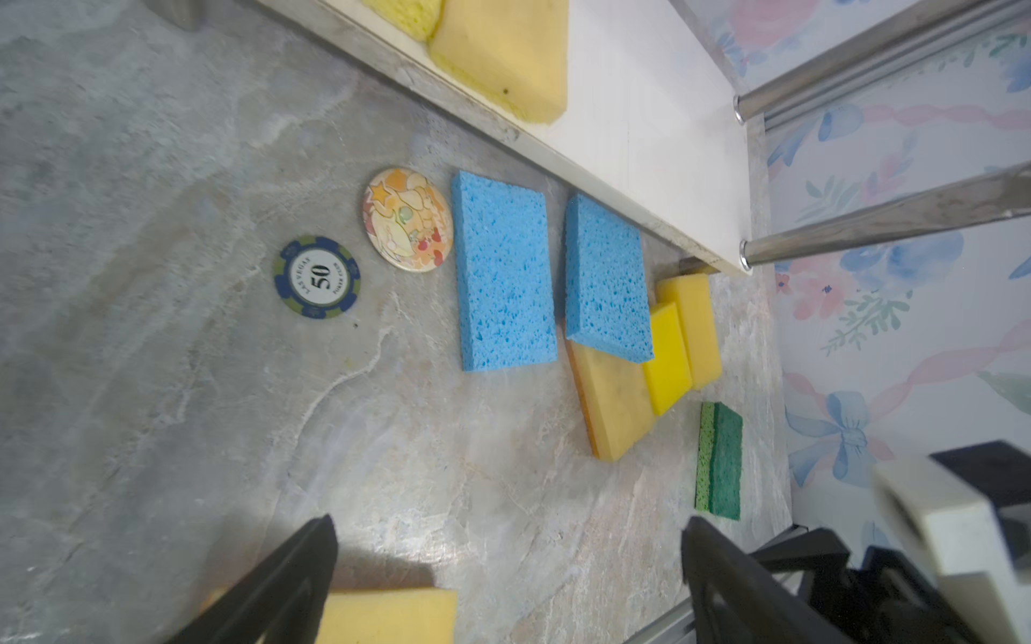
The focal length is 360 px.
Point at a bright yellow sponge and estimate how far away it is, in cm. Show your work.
Location: (666, 360)
Edge pixels: (655, 308), (674, 404)
Span in the image = sqrt((674 - 655)^2 + (404 - 308)^2) = 98 px
Actual span: about 8.7 cm
Distance from the camera = focal length * actual span / span in the image = 360 * 8.7 / 98 = 32.0 cm
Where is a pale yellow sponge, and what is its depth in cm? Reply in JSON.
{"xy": [614, 407], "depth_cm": 29.3}
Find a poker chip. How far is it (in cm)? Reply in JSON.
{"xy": [317, 277], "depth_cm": 18.4}
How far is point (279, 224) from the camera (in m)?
0.18
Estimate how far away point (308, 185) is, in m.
0.19
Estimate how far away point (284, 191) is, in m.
0.18
